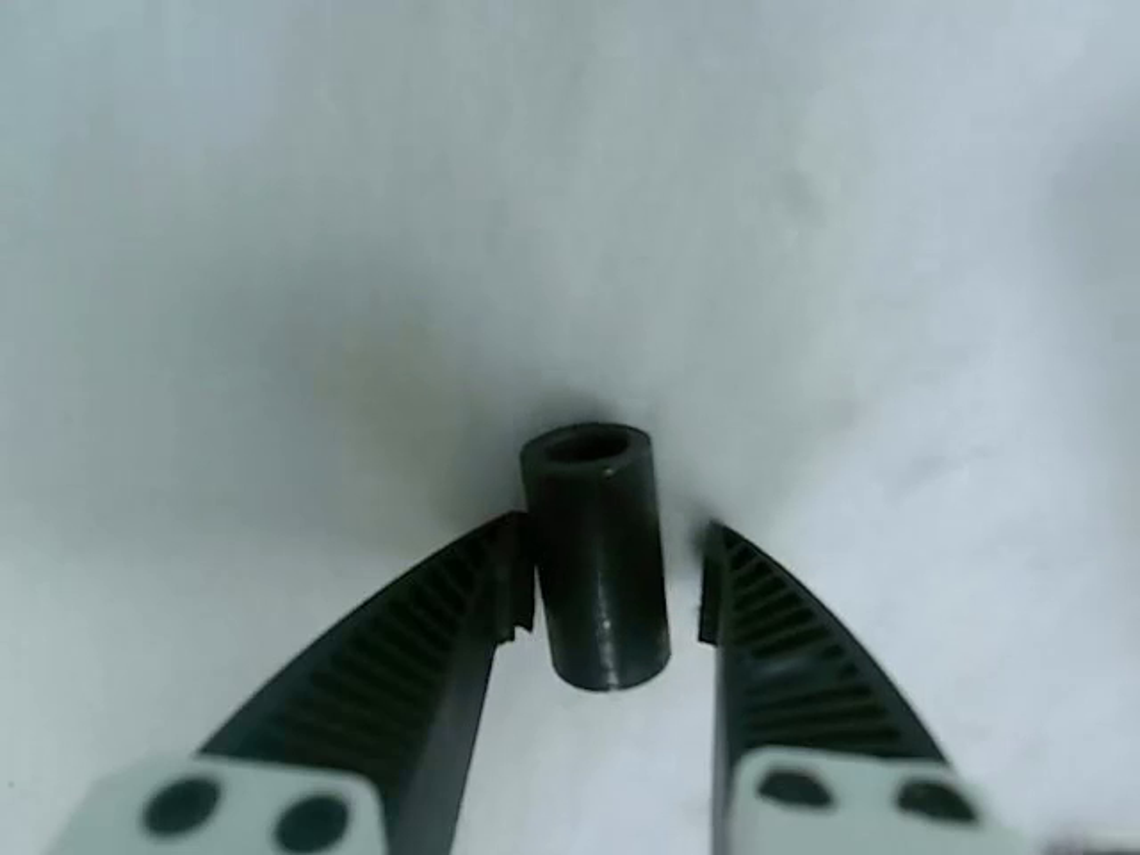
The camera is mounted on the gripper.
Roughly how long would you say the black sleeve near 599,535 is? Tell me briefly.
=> close to 4.4 cm
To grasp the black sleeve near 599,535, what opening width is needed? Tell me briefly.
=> Something like 2.0 cm.
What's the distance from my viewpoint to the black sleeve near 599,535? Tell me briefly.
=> Depth: 12.2 cm.
